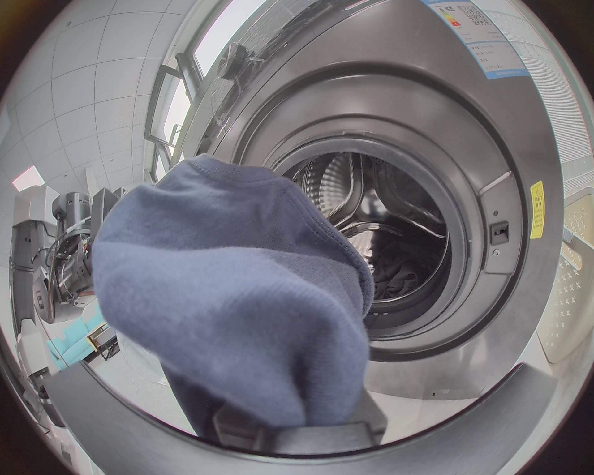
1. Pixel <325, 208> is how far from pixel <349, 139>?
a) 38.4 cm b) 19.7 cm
a) 38.4 cm
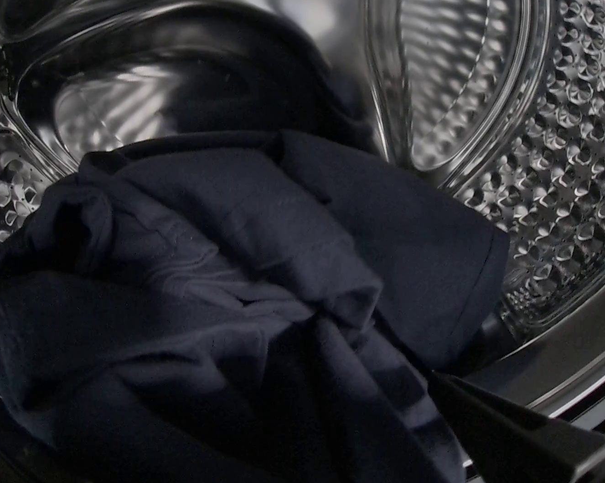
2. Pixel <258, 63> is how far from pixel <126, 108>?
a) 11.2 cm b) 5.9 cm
a) 11.2 cm
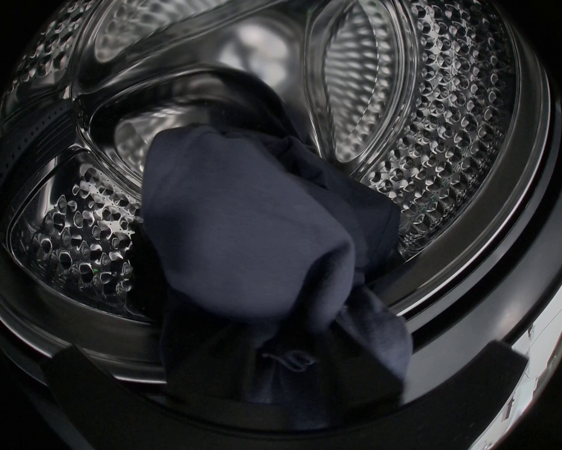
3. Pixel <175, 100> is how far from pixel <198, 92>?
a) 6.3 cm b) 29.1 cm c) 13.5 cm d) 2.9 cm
d) 2.9 cm
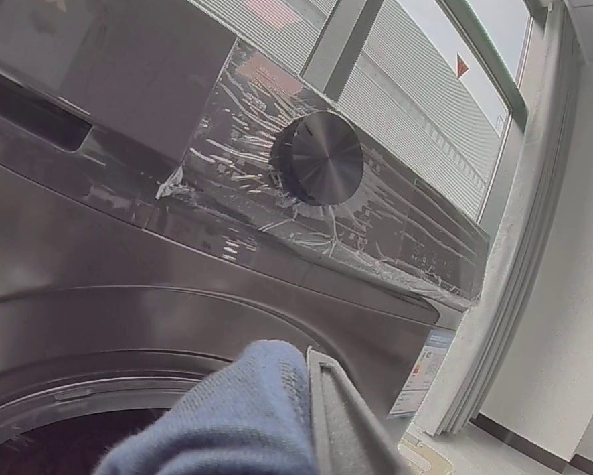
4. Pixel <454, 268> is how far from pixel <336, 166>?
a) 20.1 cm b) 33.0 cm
a) 20.1 cm
